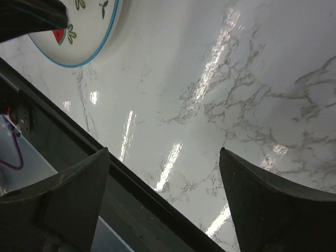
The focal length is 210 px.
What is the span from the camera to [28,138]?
0.447m

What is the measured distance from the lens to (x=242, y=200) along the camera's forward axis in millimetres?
107

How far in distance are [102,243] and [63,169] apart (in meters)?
0.166

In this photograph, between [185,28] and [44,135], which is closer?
[185,28]

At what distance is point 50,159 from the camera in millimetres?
414

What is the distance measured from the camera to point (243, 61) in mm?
152

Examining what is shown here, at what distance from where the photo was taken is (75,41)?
0.801 feet

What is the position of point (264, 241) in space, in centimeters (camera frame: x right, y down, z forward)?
(4.0, 4.7, 8.3)

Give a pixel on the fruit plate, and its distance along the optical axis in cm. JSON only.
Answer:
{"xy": [90, 31], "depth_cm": 23.1}

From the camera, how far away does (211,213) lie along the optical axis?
22.1 centimetres

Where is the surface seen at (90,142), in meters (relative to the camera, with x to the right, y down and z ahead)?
(-0.118, 0.025, 0.316)

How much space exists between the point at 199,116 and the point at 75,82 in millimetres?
191

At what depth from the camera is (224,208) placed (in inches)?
8.23

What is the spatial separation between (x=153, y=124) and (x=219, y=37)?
0.362ft

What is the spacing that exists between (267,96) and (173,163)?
0.120 m

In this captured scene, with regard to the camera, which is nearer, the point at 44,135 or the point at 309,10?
the point at 309,10

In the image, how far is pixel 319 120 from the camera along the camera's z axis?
137 mm
